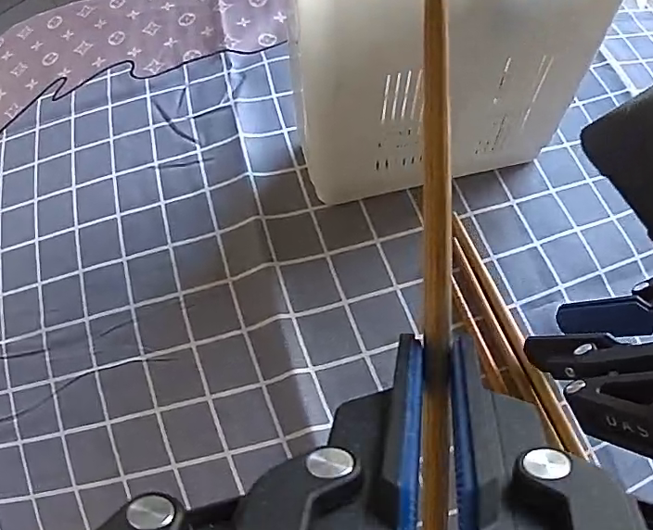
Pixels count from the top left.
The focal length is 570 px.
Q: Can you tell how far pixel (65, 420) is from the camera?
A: 25.3 cm
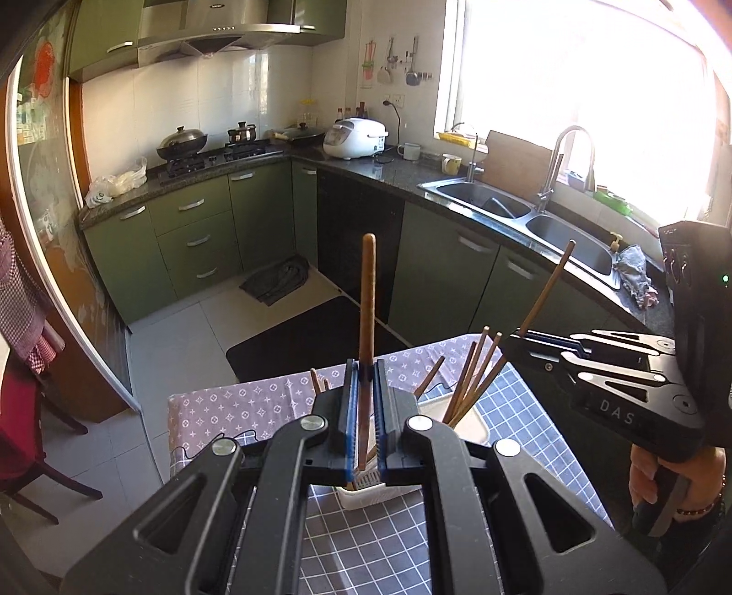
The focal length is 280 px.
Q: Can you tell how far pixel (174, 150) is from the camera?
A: 112.0 cm
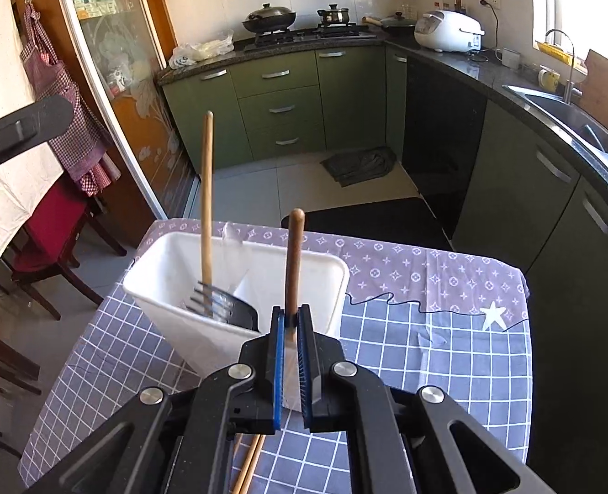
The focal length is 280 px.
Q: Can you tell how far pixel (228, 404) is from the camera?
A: 6.5 cm
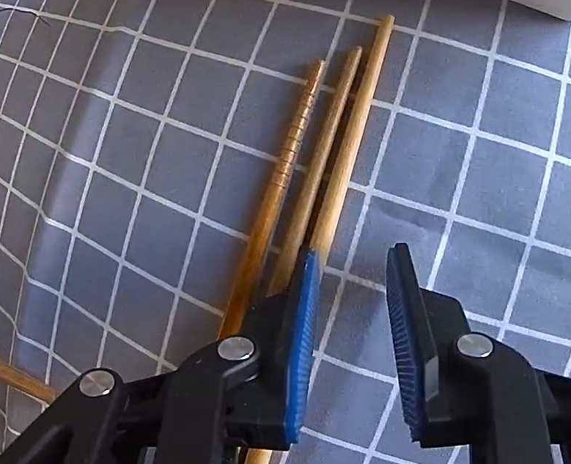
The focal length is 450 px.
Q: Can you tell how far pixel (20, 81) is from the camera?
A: 18.6 cm
